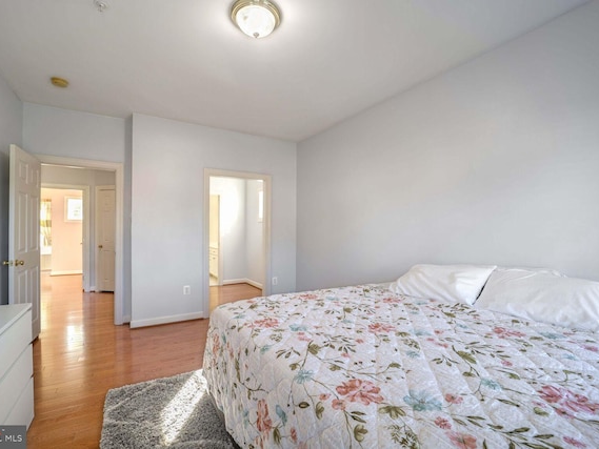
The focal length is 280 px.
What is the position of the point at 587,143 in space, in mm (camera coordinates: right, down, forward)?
(1747, -491, 1742)

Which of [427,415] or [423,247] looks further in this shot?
[423,247]

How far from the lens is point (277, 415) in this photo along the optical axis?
3.30 feet

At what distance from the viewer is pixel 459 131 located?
7.74 ft

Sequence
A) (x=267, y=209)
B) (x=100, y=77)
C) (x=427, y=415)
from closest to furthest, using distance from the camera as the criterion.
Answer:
(x=427, y=415), (x=100, y=77), (x=267, y=209)

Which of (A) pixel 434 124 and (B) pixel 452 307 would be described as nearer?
(B) pixel 452 307

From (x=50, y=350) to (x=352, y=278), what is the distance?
10.6ft

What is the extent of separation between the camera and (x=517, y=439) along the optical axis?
670 millimetres

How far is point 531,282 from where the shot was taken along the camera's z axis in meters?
1.66

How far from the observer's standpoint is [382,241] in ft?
9.91

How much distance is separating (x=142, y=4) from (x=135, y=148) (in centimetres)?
195

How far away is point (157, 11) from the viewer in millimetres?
1726

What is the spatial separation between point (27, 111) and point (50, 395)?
2.97m

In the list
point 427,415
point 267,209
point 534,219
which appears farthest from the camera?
point 267,209

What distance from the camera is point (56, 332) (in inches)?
122

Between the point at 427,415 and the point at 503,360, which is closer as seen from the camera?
the point at 427,415

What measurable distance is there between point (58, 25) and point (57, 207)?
690 centimetres

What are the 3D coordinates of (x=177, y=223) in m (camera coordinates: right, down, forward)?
(-1.59, -0.01, 3.55)

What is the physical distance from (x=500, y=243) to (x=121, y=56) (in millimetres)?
3265

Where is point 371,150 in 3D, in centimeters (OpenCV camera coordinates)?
(81, -83, 317)

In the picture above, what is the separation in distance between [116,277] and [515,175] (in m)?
4.22

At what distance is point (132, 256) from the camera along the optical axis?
325 cm

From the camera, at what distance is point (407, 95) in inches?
109
